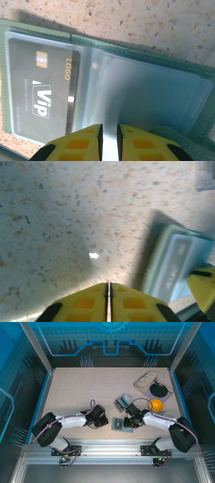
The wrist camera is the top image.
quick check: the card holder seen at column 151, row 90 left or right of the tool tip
right
